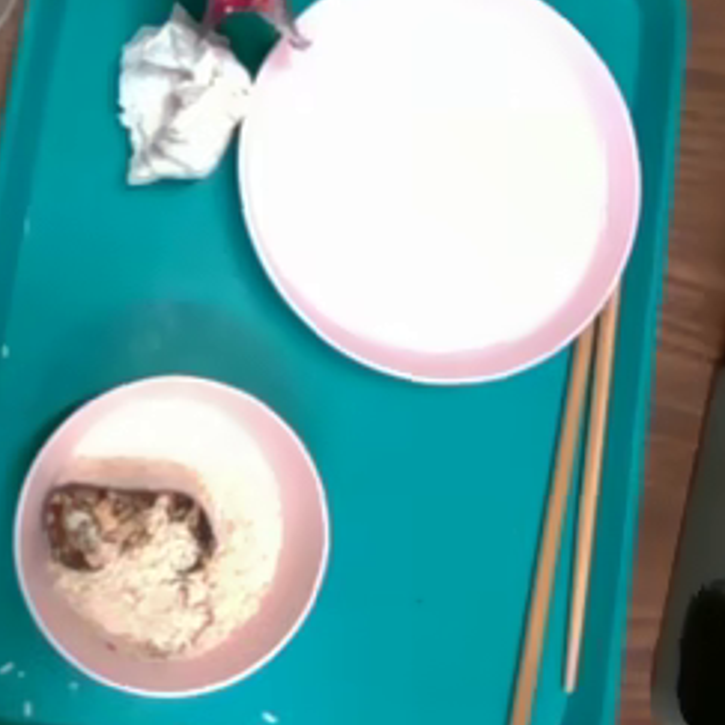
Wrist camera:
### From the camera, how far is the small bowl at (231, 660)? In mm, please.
about 382 mm

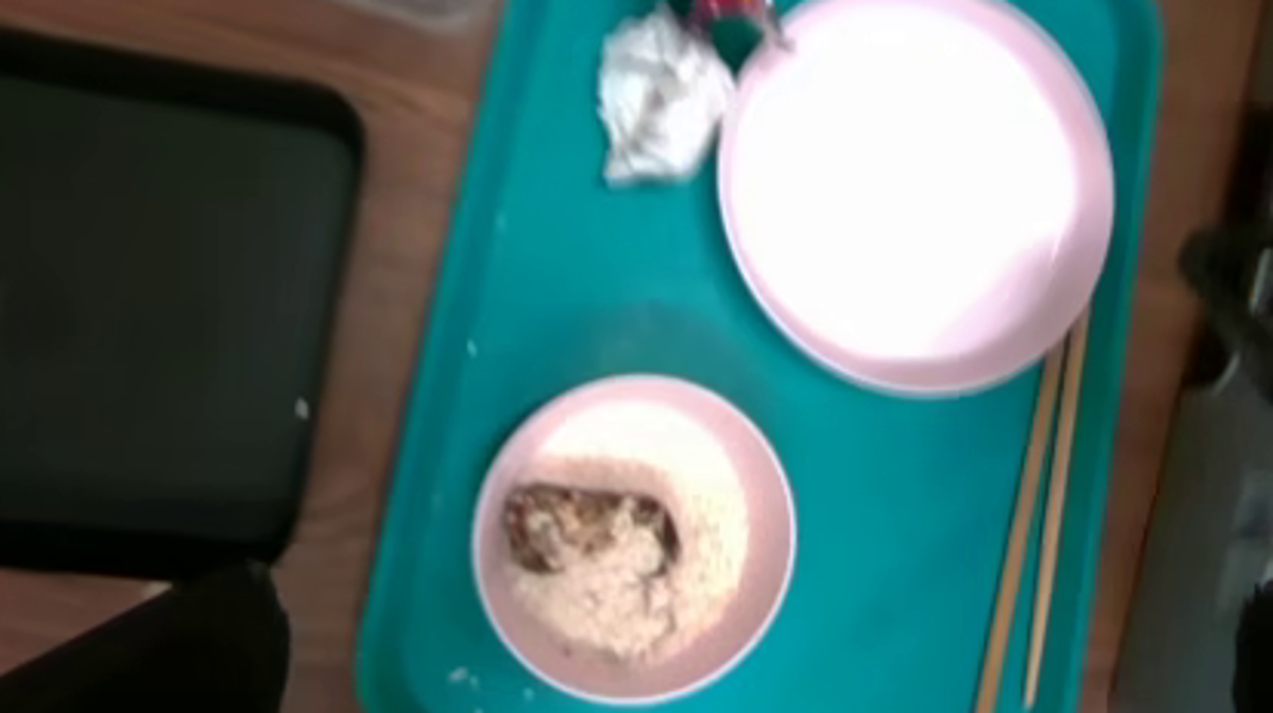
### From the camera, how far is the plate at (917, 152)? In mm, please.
about 462 mm

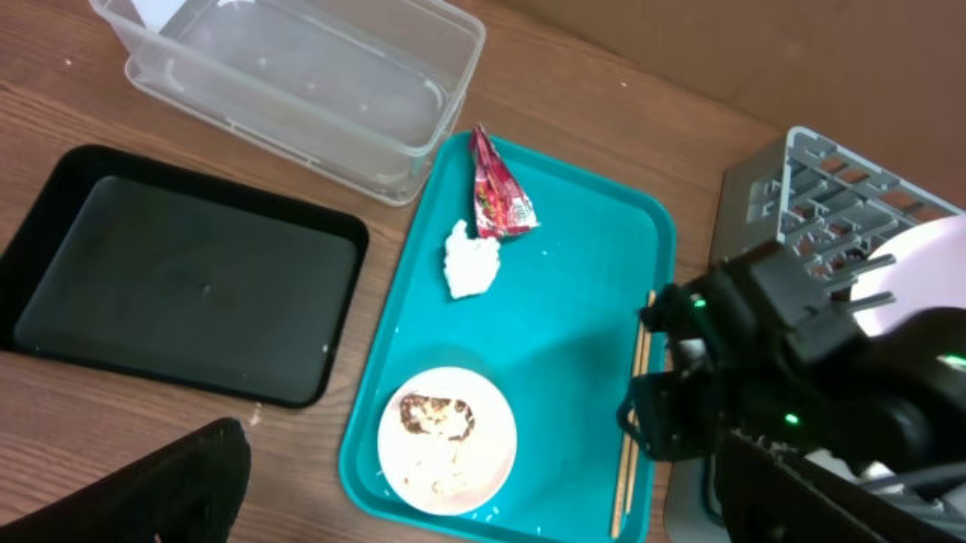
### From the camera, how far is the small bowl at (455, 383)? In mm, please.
about 466 mm

